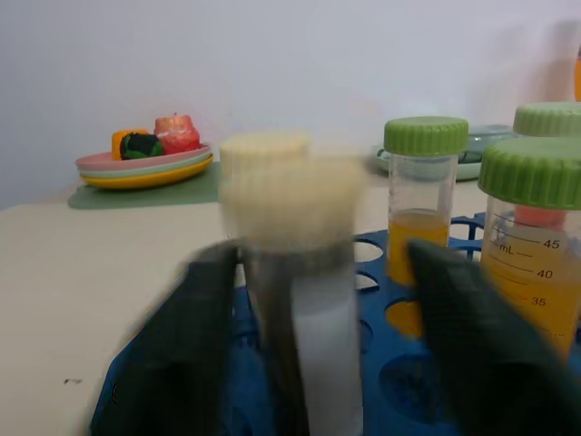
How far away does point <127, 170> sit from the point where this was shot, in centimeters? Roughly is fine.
Roughly 47 cm.
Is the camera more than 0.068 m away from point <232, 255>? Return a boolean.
True
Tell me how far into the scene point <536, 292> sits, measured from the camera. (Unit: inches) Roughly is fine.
It's about 4 in away.
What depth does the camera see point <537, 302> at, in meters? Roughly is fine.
That's 0.10 m.
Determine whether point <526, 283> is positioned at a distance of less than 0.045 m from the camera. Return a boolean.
False
